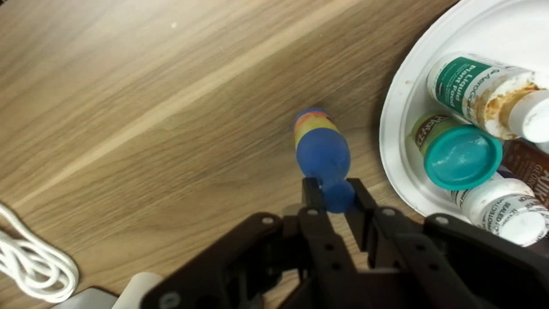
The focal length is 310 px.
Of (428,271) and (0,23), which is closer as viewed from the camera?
(428,271)

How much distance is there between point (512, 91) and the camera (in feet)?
0.586

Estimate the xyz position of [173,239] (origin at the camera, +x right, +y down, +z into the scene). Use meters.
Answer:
(-0.108, 0.087, 0.332)

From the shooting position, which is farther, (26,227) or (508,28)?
(26,227)

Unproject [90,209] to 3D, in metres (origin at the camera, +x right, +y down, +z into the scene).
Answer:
(-0.186, 0.053, 0.317)

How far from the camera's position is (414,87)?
9.54 inches

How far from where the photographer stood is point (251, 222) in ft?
0.391

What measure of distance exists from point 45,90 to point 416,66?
0.970 feet

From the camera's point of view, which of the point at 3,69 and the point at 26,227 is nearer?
the point at 3,69

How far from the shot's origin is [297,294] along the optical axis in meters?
0.088

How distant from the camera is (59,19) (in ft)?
0.775

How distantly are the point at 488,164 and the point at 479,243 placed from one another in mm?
149

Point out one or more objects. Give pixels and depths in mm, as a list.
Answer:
- liquid plant food bottle (476, 92): 194 mm
- teal-lidded play-doh tub (463, 157): 226 mm
- white plate (391, 137): 257 mm

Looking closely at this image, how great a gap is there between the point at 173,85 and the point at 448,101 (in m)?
0.211

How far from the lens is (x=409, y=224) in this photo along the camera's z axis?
0.120m

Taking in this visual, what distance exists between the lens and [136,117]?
271 millimetres

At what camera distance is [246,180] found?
298mm

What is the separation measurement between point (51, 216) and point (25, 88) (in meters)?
0.134
